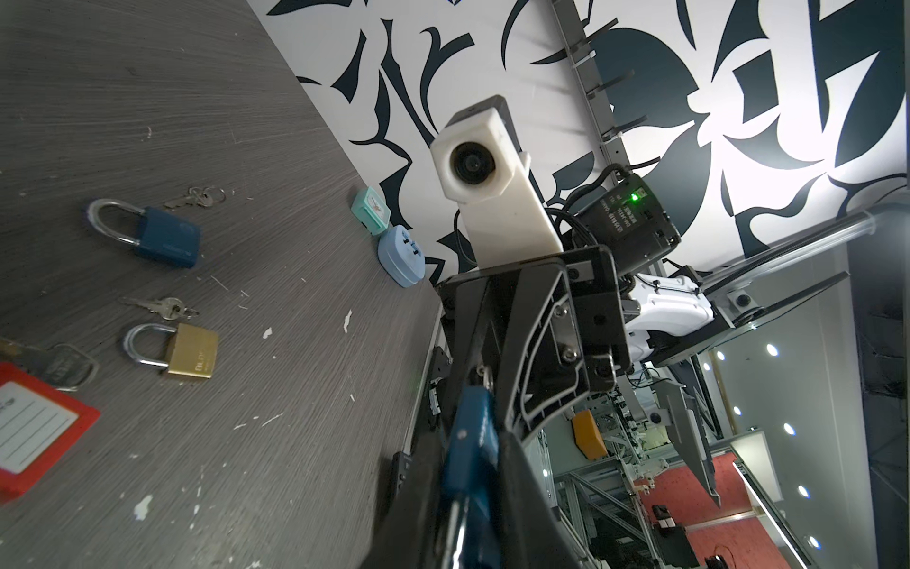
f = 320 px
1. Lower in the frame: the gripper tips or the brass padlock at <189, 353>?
The gripper tips
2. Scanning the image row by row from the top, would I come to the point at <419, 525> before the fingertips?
No
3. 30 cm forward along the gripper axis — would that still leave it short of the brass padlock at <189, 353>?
No
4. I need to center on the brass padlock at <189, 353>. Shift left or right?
Left
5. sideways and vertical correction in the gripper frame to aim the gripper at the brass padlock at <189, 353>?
19.6 cm left and 6.2 cm down
